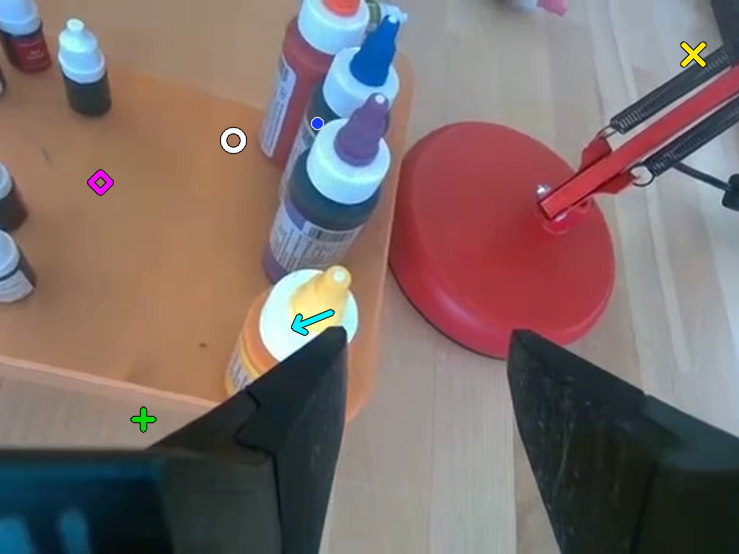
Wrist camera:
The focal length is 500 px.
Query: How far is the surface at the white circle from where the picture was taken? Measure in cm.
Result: 27.2
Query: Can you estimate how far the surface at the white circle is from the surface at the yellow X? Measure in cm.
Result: 48.9
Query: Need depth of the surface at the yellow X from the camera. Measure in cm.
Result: 49.8
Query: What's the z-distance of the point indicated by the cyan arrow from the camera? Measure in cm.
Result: 14.3
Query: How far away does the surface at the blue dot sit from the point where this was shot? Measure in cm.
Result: 20.0
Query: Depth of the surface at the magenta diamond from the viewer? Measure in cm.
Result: 23.8
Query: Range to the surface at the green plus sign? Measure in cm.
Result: 20.5
